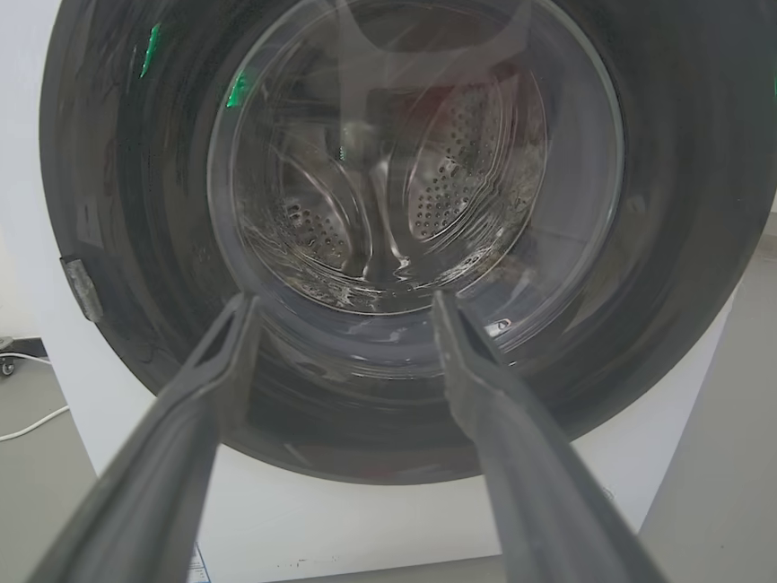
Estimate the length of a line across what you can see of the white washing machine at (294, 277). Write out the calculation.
True size ≈ 55.2 cm
Endpoints: (19, 277), (739, 277)
Apparent size = 739 − 19 = 720 px
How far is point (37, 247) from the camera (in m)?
0.32
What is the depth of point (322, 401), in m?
0.38
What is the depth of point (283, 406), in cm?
36.9
